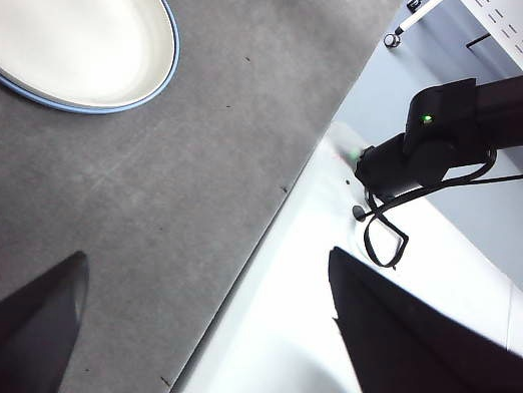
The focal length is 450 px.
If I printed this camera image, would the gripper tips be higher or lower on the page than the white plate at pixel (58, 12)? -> lower
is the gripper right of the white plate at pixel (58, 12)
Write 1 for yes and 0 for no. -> 1
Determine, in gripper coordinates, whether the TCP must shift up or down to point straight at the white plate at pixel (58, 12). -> up
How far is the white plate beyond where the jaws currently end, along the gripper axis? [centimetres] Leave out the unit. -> 32.9
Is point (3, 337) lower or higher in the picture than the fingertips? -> lower
